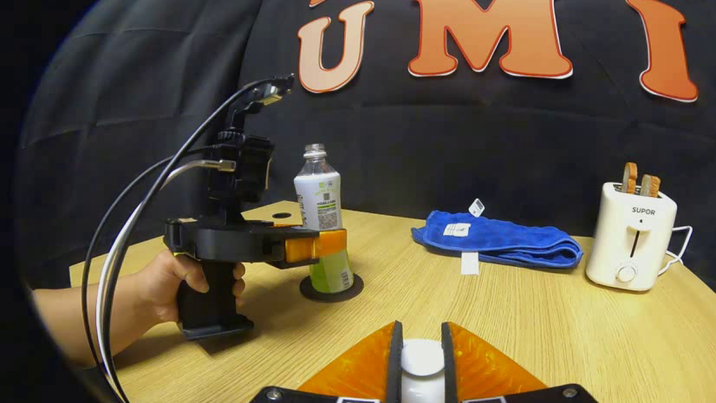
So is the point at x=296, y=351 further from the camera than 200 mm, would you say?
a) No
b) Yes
b)
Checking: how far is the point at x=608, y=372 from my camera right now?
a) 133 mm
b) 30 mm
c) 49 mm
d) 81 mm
a)
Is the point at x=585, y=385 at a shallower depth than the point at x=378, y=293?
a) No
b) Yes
b)
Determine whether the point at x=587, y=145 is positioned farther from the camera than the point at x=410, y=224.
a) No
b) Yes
a)
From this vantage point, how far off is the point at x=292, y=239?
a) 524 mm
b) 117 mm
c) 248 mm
c)
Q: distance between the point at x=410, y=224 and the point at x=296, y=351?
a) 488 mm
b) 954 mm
a)
